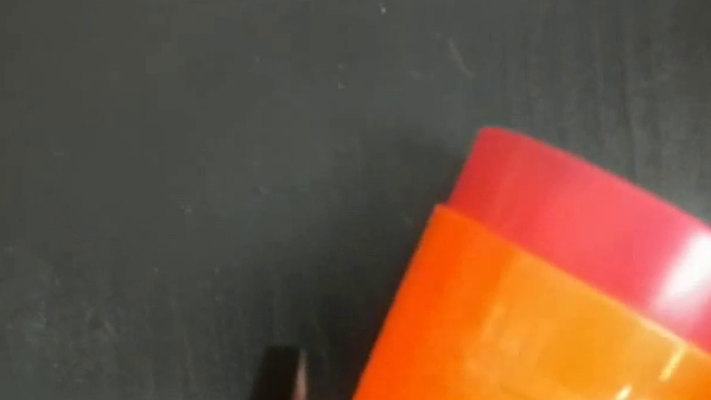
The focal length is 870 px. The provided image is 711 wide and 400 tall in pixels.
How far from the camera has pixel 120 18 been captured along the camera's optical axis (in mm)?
225

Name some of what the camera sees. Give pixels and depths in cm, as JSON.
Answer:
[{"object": "red cup", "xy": [651, 254], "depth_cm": 13.6}, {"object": "orange cup", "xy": [545, 385], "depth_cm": 13.8}]

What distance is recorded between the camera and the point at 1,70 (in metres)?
0.22

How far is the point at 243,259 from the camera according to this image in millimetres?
218

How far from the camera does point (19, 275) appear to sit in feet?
0.71

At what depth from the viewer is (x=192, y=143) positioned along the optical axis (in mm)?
222

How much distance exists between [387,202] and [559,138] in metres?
0.05

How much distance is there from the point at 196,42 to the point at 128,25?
0.057 ft

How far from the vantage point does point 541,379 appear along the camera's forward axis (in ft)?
0.45

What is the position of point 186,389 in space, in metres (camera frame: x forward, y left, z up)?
(0.214, 0.042, -0.047)

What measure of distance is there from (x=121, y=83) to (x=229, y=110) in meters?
0.03

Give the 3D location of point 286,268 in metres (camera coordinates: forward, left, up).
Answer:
(0.218, 0.017, -0.017)

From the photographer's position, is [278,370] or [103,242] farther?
[103,242]

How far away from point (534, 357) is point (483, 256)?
19 millimetres

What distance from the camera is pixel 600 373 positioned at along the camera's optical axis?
136 millimetres

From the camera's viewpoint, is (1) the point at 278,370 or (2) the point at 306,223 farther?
(2) the point at 306,223

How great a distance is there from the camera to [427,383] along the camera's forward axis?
149 millimetres
